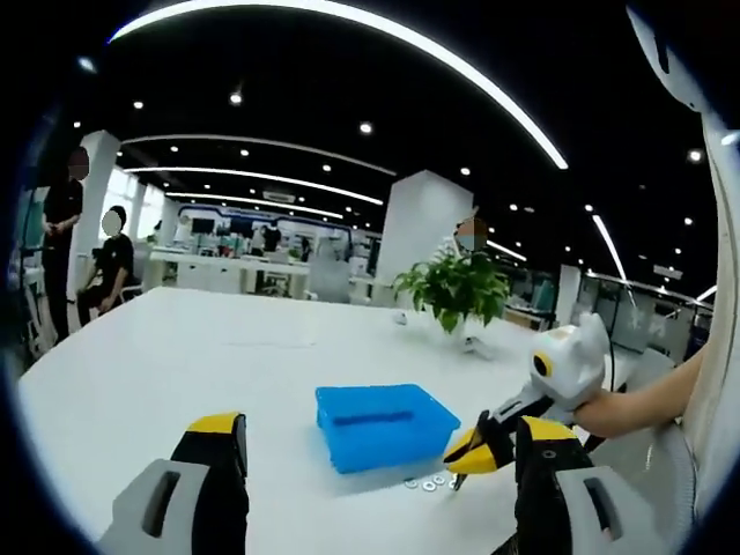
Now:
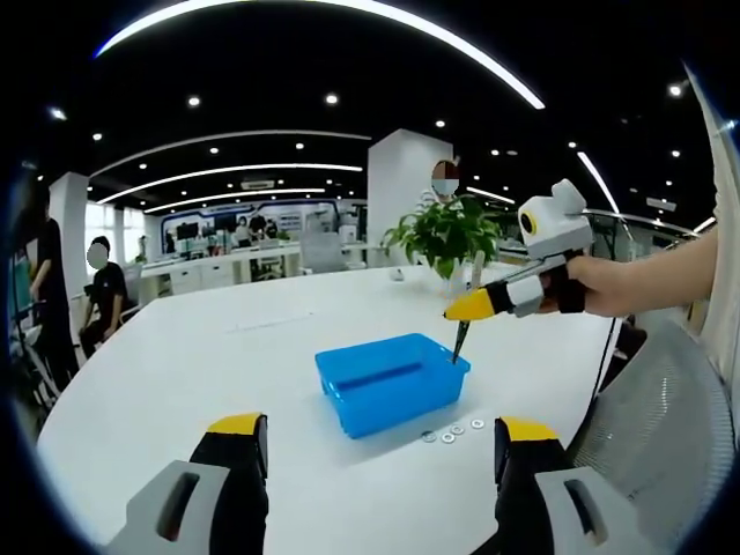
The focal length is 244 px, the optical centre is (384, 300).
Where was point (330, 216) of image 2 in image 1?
[342, 244]
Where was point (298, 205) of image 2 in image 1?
[314, 226]
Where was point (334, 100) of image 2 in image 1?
[368, 129]
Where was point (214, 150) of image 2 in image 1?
[244, 153]
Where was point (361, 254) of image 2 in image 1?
[366, 289]
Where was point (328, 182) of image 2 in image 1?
[348, 209]
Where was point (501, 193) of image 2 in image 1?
[513, 249]
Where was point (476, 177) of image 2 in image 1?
[491, 229]
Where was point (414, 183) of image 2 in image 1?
[431, 227]
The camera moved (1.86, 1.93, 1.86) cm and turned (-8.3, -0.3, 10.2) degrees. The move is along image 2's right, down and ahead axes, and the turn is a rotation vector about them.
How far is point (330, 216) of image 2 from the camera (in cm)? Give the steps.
Same point in image 1: (342, 244)
Lens distortion: small
Without the rotation = (342, 244) rotated by (8.3, 0.3, -10.2) degrees = (329, 214)
Shift in y = 214 - 216 = -2 px, too small to triangulate
Depth ~ 468.1 cm
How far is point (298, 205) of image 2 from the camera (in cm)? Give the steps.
Same point in image 1: (314, 226)
Lens distortion: too large to triangulate
Depth ~ 461.4 cm
